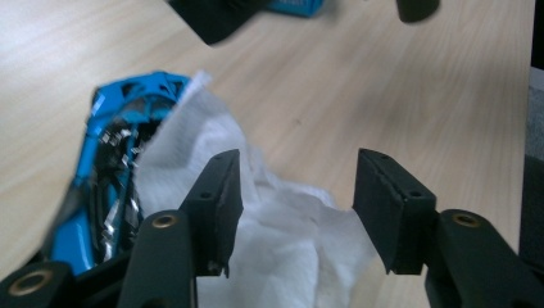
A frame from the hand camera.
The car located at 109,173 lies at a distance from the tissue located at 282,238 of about 89 millimetres.
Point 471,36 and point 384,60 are 118 millimetres apart.
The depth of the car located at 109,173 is 129 millimetres.
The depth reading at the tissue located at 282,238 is 144 millimetres.
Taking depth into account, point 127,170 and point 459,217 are 129 millimetres apart.
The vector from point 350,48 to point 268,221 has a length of 188 millimetres.
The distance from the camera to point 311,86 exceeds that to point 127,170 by 94 millimetres.
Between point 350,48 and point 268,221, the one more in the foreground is point 268,221.
